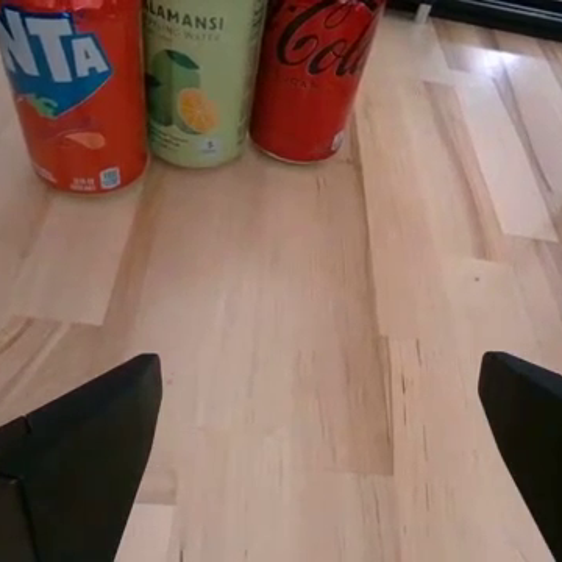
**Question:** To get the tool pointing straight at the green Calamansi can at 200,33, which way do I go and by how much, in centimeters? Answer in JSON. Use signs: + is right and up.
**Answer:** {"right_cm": -4.9, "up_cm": 8.4}

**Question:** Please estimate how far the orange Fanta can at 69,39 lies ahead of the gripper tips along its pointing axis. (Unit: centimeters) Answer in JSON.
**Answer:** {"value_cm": 14.1}

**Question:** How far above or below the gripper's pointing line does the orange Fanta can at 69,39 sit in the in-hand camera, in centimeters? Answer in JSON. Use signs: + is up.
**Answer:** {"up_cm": 7.8}

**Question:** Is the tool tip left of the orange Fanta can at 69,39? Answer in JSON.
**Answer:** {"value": false}

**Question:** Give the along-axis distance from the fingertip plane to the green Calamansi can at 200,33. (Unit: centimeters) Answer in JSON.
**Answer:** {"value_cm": 17.8}

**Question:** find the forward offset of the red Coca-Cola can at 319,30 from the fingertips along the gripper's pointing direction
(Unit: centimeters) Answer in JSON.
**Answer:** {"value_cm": 19.8}

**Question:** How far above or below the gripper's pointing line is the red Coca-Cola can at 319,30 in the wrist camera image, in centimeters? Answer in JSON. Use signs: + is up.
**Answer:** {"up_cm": 8.8}

